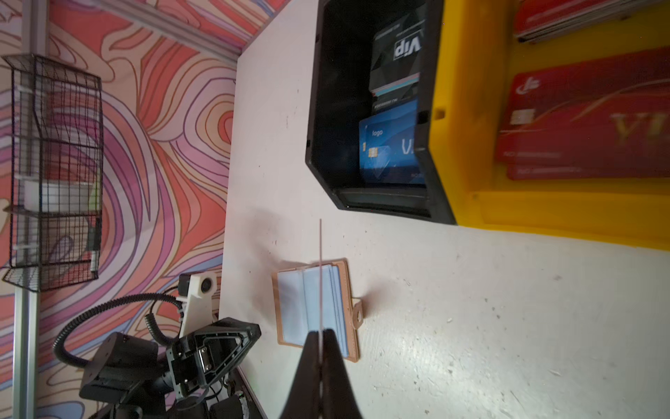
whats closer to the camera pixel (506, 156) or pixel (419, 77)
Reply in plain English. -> Pixel (419, 77) is in front.
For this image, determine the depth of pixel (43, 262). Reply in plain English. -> Roughly 48.2 cm.
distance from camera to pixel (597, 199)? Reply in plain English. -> Approximately 10.3 cm.
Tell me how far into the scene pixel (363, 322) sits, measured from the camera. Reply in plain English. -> Roughly 26.0 cm.
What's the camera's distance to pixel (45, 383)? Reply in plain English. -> Somewhere near 52.6 cm.
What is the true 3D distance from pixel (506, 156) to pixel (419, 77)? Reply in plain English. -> That's roughly 7.8 cm.
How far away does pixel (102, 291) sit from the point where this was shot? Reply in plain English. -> Close to 57.2 cm.
